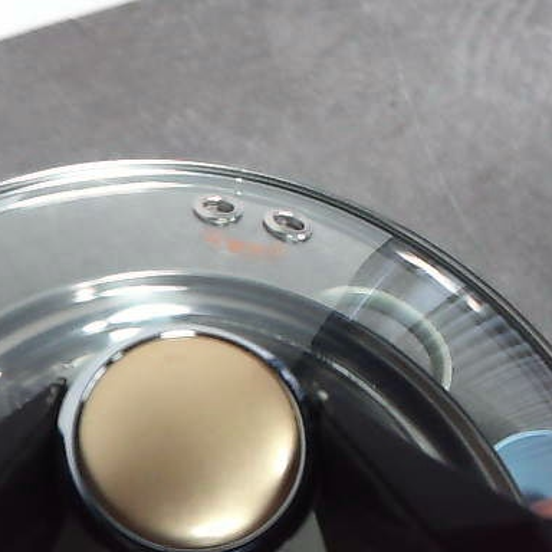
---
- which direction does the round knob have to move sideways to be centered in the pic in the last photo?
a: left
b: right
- b
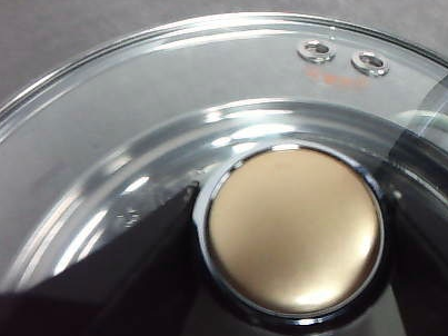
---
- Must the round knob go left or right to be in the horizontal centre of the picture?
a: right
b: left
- b
